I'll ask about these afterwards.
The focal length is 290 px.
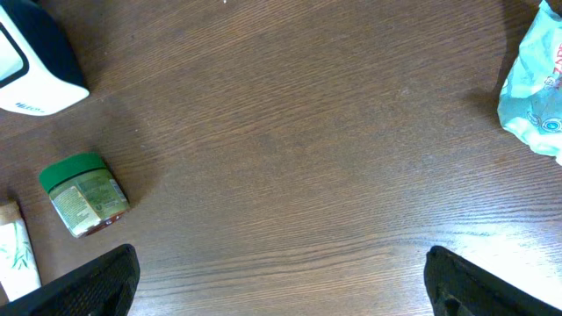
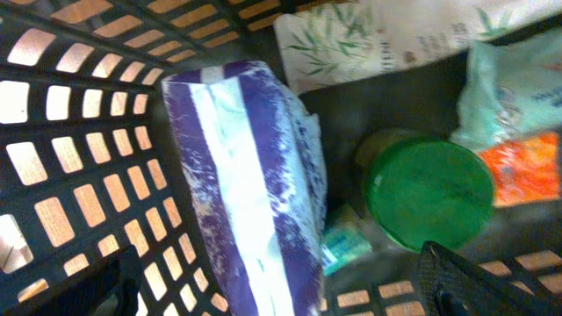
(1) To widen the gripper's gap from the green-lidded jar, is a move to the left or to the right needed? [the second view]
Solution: left
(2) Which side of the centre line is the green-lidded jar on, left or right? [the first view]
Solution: left
